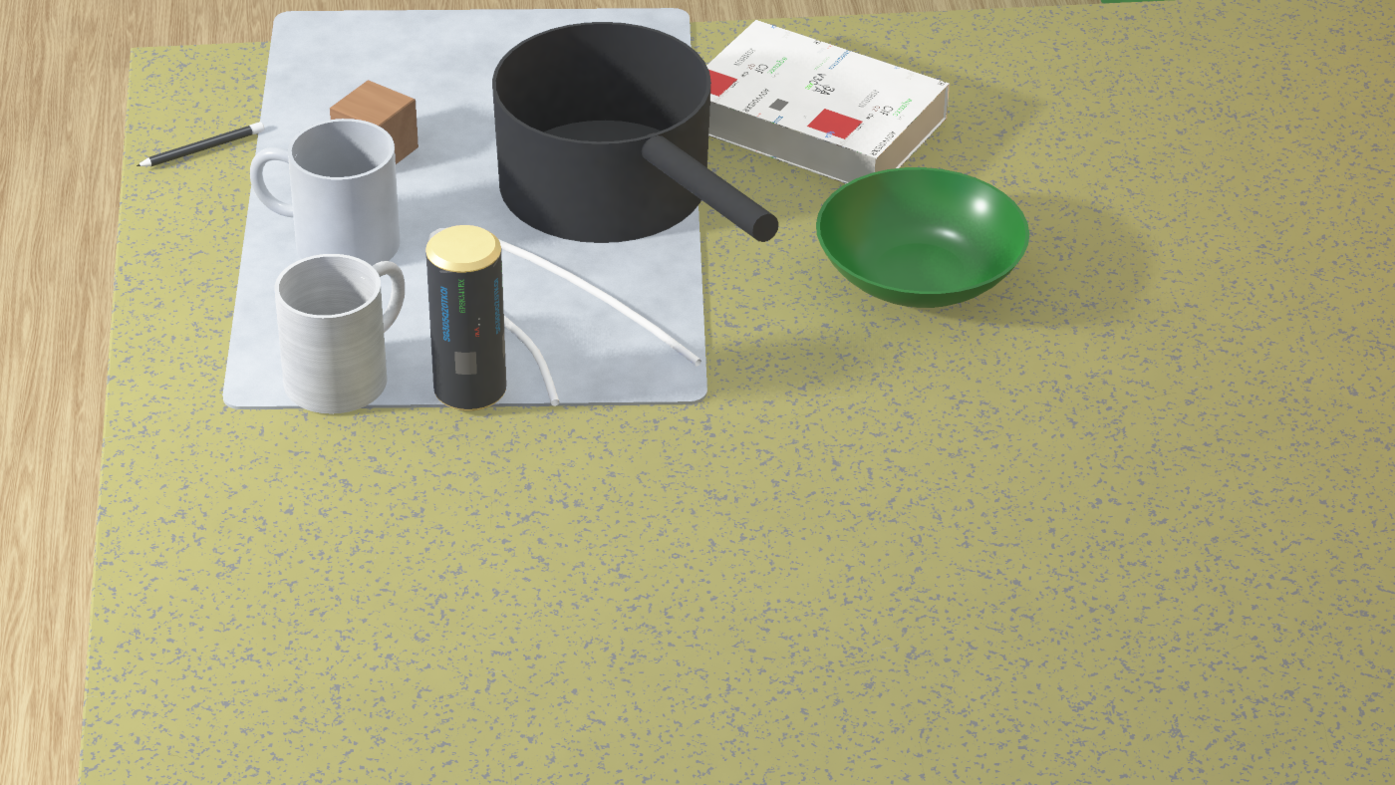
Camera distance of the surface at (1025, 603)? Reply in plain English. -> Roughly 7.1 feet from the viewpoint.
From the camera, how far is the surface at (428, 238)? Reply in plain English. -> Somewhere near 8.1 feet.
Please give distance of the mug seen at (338, 189) from the pen seen at (202, 144). Reply in plain English. -> Close to 0.7 feet.
What's the depth to the mug seen at (338, 189)? Reply in plain English. -> Around 7.9 feet.
How far off is the pen seen at (202, 144) from whoever took this picture? Reply in plain English. -> I'd say 8.4 feet.
Report the depth value at the surface at (447, 506). Reply in plain English. -> It's 7.4 feet away.
